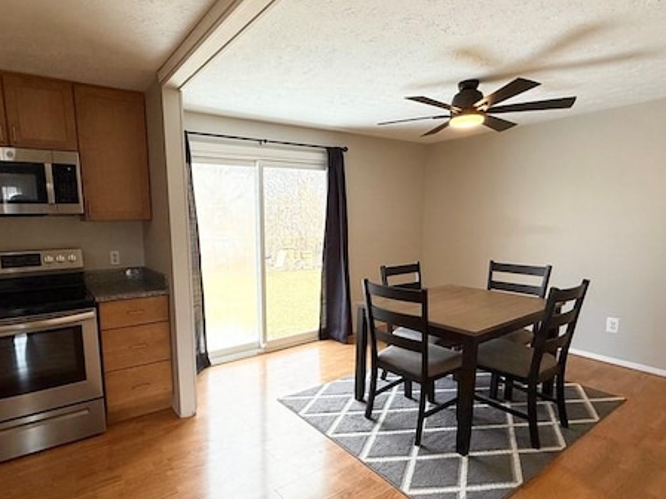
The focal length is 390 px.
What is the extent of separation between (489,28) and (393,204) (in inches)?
113

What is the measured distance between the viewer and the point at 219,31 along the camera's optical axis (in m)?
1.70

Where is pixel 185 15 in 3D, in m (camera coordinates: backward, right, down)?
(-1.71, -0.68, -1.05)

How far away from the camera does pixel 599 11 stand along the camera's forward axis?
201cm

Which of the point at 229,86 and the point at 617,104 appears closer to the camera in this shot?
the point at 229,86

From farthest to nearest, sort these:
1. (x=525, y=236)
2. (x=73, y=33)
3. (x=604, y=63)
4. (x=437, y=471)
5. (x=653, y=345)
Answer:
(x=525, y=236)
(x=653, y=345)
(x=604, y=63)
(x=437, y=471)
(x=73, y=33)

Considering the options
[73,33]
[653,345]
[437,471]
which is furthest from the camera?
[653,345]

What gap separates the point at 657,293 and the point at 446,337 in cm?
244

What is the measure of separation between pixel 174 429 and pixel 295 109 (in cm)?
267

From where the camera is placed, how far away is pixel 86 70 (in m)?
2.19

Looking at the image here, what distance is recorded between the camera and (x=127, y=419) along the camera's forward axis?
241 centimetres

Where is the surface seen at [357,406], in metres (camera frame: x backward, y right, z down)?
(-2.78, 0.15, 1.14)

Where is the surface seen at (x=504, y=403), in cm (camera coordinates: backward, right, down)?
(-298, 122, 114)

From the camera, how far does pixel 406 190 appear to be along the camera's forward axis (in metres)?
5.07

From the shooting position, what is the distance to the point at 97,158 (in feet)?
8.01

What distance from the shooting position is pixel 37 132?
7.22 ft

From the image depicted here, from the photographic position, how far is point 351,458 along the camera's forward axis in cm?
221

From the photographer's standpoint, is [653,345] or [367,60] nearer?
[367,60]

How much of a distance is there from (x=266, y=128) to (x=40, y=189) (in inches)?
81.3

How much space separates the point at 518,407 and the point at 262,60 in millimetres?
2888

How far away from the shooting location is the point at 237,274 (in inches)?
143

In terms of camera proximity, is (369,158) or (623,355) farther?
(369,158)

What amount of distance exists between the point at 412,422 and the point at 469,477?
21.2 inches
